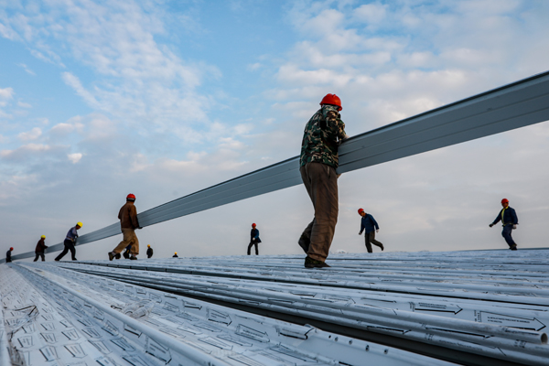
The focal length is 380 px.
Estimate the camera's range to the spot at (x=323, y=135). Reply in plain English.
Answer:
About 3.87 m.
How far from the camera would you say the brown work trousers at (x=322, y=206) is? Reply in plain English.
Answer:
Approximately 3.67 m.
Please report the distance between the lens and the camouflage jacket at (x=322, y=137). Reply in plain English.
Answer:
Around 3.88 m.
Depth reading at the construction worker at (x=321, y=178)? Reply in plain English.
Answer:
The camera is 3.72 m from the construction worker at (x=321, y=178).
